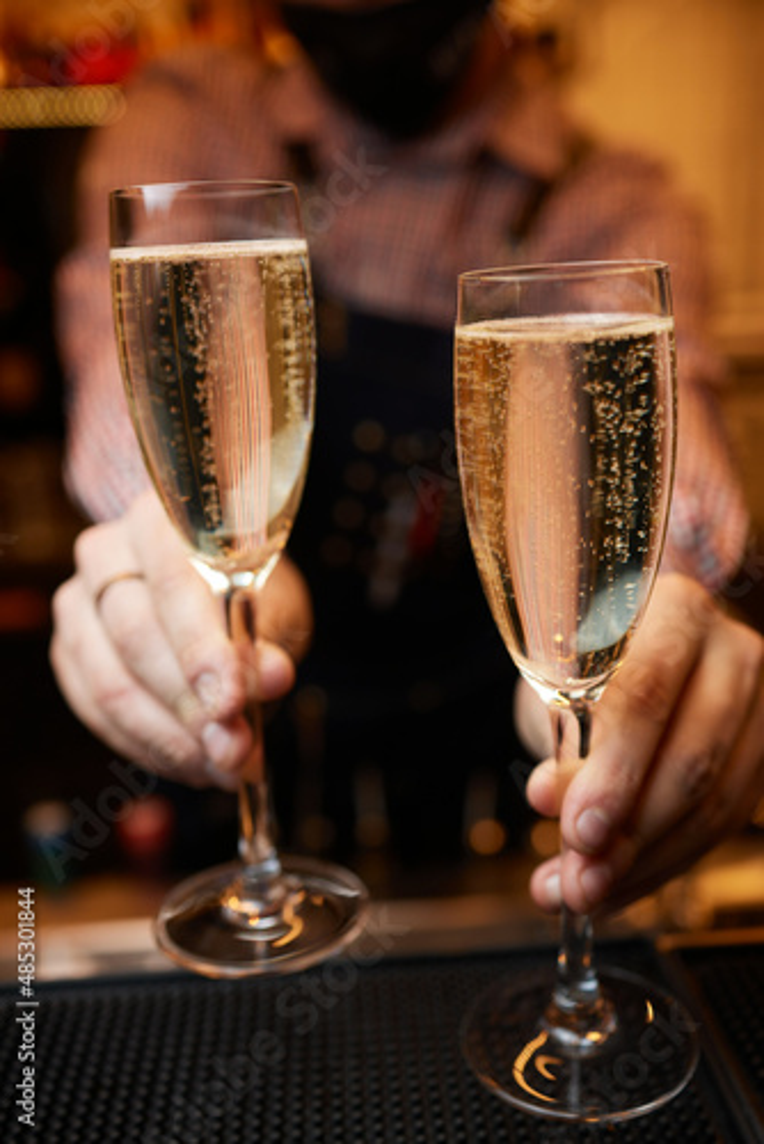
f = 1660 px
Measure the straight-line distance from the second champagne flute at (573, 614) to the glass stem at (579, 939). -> Approximately 10.0 centimeters.
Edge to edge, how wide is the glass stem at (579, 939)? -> The glass stem at (579, 939): about 1.0 centimeters.
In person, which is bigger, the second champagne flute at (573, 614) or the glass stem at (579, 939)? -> The second champagne flute, at its longest.
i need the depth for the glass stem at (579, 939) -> Roughly 49.8 centimeters from the viewpoint.
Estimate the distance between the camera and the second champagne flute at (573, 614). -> Somewhere near 47.8 centimeters.
